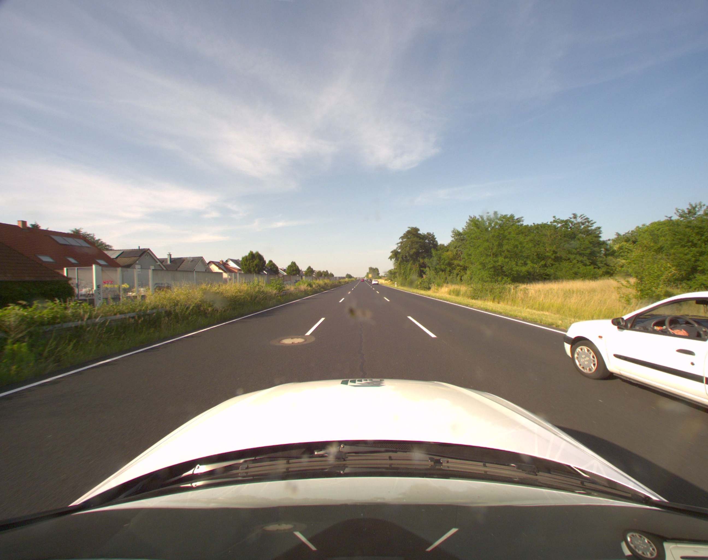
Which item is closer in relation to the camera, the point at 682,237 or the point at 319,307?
the point at 319,307

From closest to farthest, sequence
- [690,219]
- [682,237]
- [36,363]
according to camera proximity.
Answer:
[36,363] → [682,237] → [690,219]

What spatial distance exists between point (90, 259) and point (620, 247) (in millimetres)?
84325

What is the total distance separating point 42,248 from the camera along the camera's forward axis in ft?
98.9

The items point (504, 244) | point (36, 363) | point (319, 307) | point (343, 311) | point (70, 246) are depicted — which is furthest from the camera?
point (70, 246)

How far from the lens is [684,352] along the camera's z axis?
9.30 feet

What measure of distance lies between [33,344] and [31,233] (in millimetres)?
42418

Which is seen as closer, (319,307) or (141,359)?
(141,359)

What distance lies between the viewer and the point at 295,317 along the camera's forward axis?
37.4 feet

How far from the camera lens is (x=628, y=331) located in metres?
3.53

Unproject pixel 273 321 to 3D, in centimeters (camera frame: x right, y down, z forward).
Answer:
(-329, 164, 1017)

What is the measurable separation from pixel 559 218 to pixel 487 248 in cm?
2934

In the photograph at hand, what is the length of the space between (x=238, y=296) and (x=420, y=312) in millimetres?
8714

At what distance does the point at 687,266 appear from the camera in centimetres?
1747

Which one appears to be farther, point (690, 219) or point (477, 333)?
point (690, 219)

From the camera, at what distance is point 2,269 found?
1857 centimetres

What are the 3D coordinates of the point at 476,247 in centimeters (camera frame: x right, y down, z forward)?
(1487, -381, 3353)

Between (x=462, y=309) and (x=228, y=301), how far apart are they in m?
11.1

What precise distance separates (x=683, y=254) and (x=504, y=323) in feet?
62.3

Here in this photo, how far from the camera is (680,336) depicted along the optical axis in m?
2.90

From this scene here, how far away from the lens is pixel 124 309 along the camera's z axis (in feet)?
24.3

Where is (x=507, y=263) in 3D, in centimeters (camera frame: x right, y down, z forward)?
(1667, -168, 2979)

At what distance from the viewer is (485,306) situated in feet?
46.7
